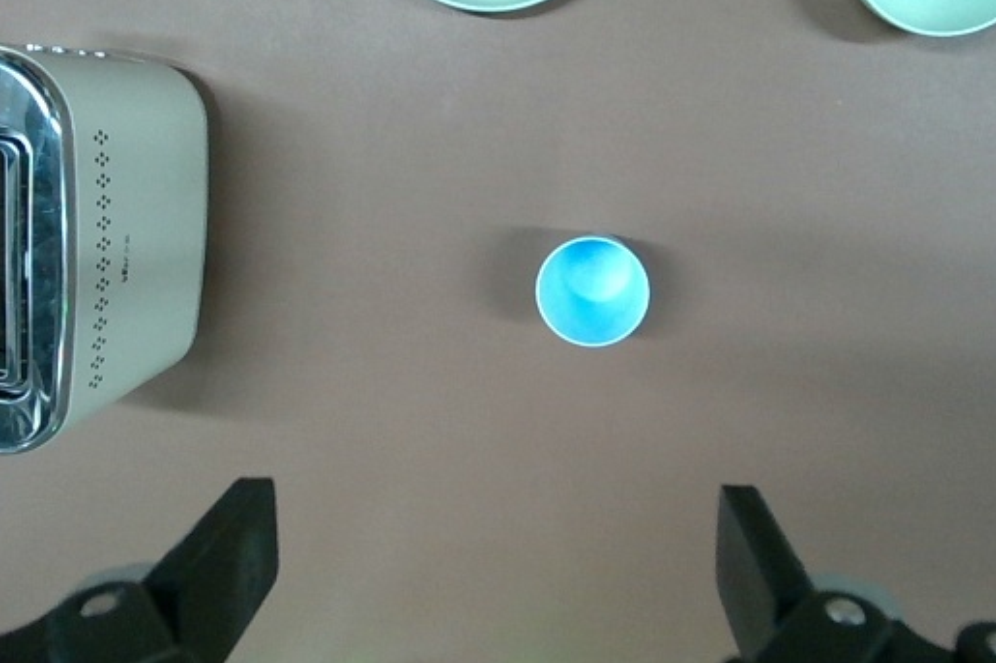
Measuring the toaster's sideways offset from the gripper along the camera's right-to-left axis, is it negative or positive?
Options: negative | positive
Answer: positive
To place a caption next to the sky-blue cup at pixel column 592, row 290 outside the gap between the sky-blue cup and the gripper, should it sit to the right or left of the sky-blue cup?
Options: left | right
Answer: right
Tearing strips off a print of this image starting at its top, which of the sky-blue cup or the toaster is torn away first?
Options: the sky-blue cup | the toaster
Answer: the toaster
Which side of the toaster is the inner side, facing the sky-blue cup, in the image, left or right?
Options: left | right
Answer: right
